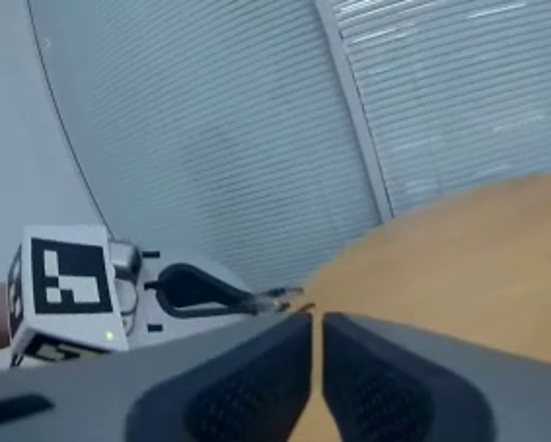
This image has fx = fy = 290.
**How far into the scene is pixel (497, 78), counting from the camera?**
about 56.8 cm

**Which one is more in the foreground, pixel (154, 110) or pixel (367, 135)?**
pixel (367, 135)

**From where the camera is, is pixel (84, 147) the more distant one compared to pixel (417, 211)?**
yes

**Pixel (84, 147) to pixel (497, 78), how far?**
about 142.5 cm

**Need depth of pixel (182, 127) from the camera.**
about 89.3 cm

